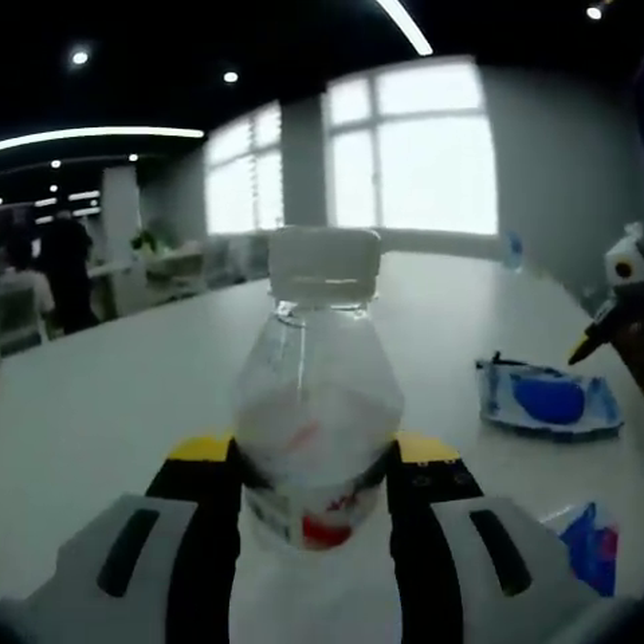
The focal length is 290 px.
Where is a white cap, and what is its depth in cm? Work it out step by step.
Location: (318, 264)
Opposite edges: (270, 265), (379, 265)
Size in the image = 379 - 270 = 109 px
Physical size ≈ 2.9 cm
Distance from the camera = focal length · physical size / size in the image = 290 · 2.9 / 109 = 7.7 cm
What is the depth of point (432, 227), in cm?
232.1
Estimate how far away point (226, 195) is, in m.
3.904
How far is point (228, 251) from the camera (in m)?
2.630
